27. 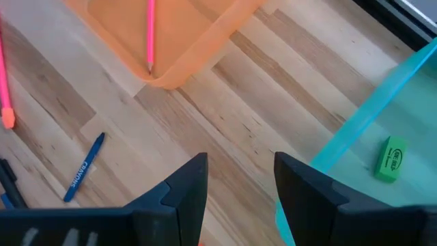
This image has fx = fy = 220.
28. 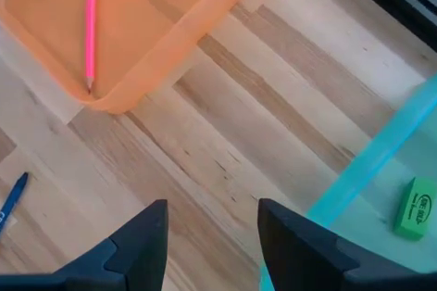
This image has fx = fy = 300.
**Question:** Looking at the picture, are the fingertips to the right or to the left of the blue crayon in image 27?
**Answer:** Right.

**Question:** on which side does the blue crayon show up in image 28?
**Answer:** Left.

